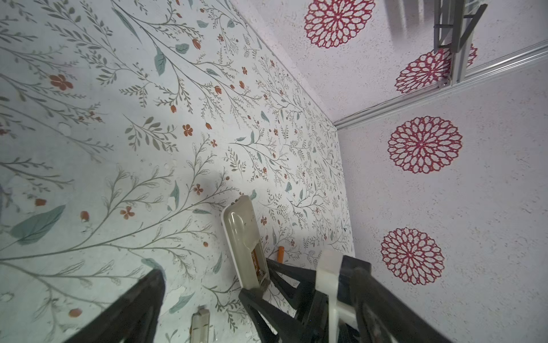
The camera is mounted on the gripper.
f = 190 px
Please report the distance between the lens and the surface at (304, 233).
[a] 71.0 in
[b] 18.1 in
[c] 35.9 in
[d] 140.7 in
b
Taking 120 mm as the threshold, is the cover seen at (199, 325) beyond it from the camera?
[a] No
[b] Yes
b
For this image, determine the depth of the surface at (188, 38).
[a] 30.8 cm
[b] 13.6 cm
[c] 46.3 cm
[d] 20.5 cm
a
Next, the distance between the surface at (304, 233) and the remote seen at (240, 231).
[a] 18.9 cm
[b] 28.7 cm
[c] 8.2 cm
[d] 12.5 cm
b
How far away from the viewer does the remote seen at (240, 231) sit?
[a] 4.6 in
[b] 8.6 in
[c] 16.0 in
b
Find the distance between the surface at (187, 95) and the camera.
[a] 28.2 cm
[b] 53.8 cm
a
